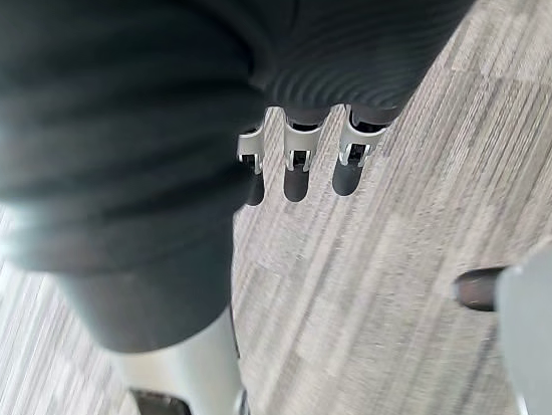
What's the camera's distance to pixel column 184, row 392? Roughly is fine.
6 cm
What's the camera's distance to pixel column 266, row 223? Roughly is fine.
67 cm
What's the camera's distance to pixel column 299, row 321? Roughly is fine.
61 cm
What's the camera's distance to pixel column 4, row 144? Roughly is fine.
4 cm
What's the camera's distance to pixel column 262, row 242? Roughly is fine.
67 cm
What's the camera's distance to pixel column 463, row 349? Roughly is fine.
49 cm
